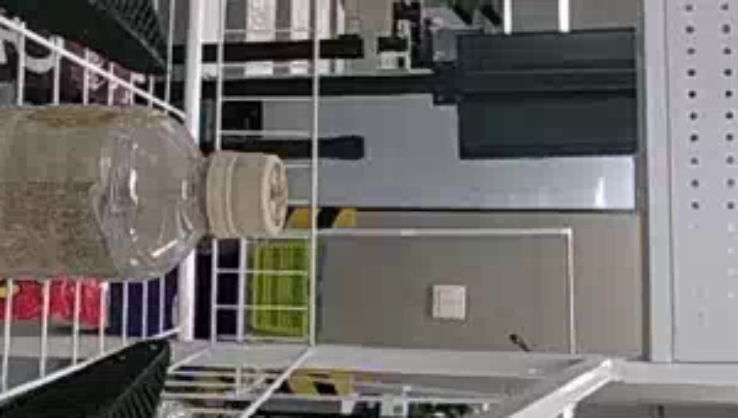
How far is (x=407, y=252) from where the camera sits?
2.023 meters

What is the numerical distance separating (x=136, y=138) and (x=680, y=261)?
360 mm

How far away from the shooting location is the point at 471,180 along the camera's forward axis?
203.7 centimetres

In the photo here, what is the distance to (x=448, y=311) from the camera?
1.968 meters

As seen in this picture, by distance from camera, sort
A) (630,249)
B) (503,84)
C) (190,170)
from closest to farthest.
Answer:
(190,170) → (503,84) → (630,249)

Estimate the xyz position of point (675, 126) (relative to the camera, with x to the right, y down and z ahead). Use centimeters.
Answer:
(21.9, -5.9, 37.5)

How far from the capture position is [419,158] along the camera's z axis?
2.066 meters

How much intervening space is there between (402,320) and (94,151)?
75.15 inches

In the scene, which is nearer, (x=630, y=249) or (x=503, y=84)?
(x=503, y=84)

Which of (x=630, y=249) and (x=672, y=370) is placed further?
(x=630, y=249)

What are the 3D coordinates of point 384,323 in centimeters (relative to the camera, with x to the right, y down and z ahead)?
(6.1, 43.2, 202.1)

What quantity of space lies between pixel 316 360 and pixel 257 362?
0.140 feet

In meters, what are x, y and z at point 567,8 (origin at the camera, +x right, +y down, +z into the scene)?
(1.980, -2.004, 5.260)

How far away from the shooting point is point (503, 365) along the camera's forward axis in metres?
0.387

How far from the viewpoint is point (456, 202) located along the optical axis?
203.7cm

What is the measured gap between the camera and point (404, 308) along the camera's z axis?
6.606 feet

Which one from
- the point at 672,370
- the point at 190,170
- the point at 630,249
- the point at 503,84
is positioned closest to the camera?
the point at 190,170

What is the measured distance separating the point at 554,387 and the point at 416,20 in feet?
28.569

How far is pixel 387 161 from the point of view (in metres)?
2.079

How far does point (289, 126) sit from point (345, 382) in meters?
1.005

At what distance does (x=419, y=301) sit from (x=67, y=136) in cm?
189.7

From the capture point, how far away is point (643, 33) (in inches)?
15.13
